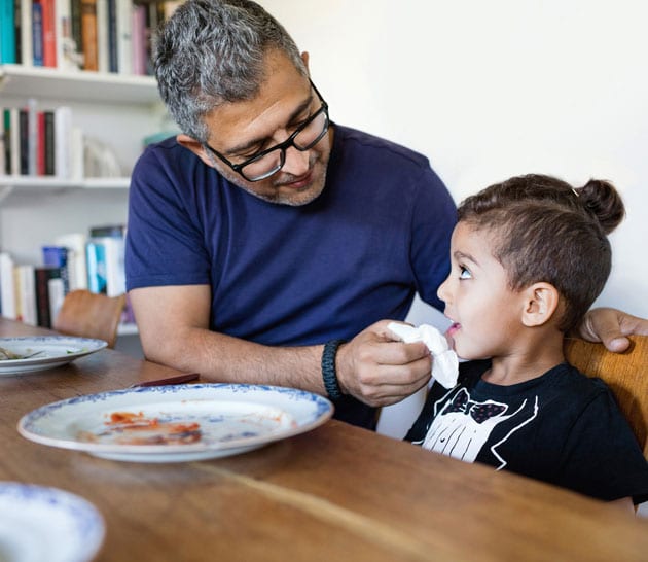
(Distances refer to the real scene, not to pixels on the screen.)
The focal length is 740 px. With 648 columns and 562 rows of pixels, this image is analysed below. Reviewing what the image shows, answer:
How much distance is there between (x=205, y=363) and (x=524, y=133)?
33.8 inches

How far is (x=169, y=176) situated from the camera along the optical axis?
163 cm

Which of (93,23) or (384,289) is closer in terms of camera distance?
(384,289)

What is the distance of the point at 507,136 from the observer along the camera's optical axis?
169 cm

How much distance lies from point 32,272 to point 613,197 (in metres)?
2.38

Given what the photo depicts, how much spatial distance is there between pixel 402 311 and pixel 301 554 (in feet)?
3.94

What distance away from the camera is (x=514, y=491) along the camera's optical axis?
641 millimetres

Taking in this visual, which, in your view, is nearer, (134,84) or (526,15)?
(526,15)

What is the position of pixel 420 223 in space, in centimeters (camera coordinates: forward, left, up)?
(162, -21, 12)

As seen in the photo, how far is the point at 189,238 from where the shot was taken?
5.23 ft

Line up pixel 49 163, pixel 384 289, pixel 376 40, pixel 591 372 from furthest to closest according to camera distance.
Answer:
pixel 49 163 → pixel 376 40 → pixel 384 289 → pixel 591 372

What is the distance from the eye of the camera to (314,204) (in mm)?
1623

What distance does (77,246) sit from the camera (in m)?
2.99

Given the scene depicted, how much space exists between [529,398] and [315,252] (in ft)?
2.06

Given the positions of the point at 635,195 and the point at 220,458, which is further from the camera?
the point at 635,195

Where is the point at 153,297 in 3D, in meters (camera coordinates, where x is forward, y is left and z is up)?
(1.55, 0.35, -0.04)

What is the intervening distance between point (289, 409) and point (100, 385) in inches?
18.0

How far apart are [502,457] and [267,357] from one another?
17.8 inches

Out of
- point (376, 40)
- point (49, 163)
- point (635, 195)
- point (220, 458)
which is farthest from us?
point (49, 163)

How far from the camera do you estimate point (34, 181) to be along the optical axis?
2.84 metres

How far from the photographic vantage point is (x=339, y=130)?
5.62ft

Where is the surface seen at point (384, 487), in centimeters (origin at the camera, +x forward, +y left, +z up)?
(66, -5, -18)

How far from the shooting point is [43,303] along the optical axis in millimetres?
2957
